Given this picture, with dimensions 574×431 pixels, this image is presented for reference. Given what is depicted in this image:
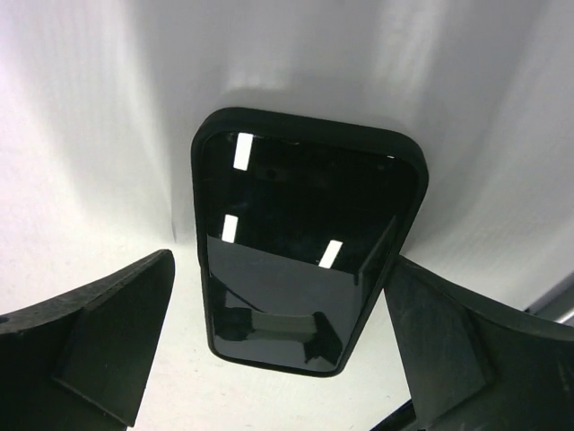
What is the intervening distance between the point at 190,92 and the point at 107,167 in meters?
0.048

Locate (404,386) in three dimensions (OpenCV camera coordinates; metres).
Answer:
(0.075, 0.109, 0.222)

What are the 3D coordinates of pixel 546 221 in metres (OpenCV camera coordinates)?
(0.095, 0.003, 0.126)

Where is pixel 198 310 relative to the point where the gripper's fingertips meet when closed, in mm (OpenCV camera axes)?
(-44, 33, 40)

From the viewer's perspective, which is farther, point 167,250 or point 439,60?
point 167,250

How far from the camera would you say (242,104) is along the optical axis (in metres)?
0.110

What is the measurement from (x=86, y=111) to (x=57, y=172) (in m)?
0.034

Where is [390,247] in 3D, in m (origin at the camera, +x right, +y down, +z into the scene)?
(0.038, 0.012, 0.127)

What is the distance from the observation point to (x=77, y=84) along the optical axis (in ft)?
0.367

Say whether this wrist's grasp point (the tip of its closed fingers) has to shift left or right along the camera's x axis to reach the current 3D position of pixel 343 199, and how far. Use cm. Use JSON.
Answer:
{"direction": "right", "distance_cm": 2.2}

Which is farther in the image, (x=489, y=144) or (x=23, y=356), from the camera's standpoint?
(x=489, y=144)

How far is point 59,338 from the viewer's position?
0.073 metres

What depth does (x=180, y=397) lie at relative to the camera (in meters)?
0.272

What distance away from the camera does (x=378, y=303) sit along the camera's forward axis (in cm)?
16.8

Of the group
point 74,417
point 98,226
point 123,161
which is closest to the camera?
point 74,417

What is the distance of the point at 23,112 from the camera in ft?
0.395

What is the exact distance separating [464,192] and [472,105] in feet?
0.106

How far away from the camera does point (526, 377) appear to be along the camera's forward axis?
63mm

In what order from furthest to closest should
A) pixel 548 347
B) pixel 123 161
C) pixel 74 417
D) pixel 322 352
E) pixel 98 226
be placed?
pixel 322 352 → pixel 98 226 → pixel 123 161 → pixel 74 417 → pixel 548 347

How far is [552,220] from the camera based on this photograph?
0.412ft

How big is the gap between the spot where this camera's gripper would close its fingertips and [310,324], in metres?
0.038

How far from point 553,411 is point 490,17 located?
0.087 m

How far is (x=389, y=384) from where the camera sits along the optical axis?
0.728 feet

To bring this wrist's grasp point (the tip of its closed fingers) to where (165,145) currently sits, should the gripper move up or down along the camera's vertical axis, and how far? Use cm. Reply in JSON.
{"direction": "up", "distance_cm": 4.3}

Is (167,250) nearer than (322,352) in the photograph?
Yes

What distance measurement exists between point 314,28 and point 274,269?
0.285 feet

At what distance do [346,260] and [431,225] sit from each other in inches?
1.38
